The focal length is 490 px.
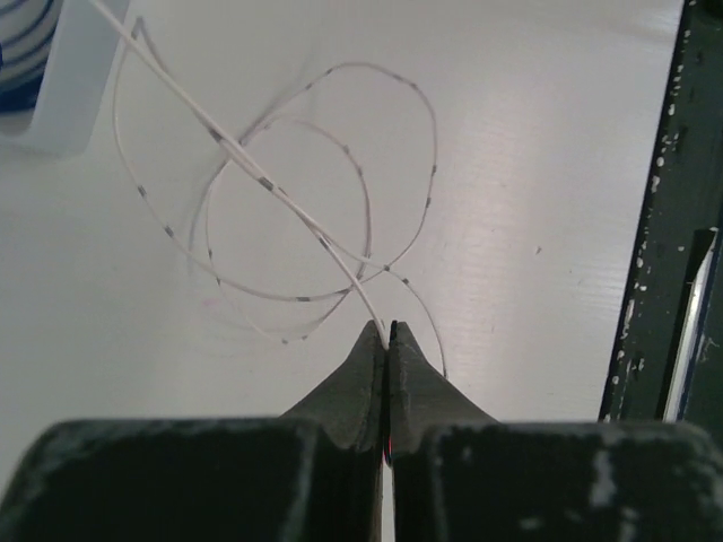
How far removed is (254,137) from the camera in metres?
0.259

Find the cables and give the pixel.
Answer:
(264, 184)

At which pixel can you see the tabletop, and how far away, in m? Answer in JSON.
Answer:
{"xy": [545, 226], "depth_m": 0.295}

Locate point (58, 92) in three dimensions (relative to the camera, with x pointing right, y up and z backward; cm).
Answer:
(-12.0, 7.1, -19.9)

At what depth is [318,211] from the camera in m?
0.270

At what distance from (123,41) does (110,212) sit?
8.4 centimetres

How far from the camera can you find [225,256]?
0.264m

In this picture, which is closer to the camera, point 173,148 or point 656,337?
point 173,148

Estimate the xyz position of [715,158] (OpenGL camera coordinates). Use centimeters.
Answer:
(23.8, 7.6, -30.9)

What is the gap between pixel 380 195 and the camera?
27.5 centimetres

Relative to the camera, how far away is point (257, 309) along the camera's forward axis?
0.270 meters

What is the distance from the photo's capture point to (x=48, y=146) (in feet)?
0.711

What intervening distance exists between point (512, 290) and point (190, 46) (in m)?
0.224

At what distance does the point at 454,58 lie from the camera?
272 mm

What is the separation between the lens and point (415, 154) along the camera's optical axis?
27.5 centimetres

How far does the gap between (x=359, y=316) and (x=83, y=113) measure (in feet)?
0.554

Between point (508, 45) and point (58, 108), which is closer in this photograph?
point (58, 108)

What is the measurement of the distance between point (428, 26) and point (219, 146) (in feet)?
0.434

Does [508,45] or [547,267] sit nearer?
[508,45]
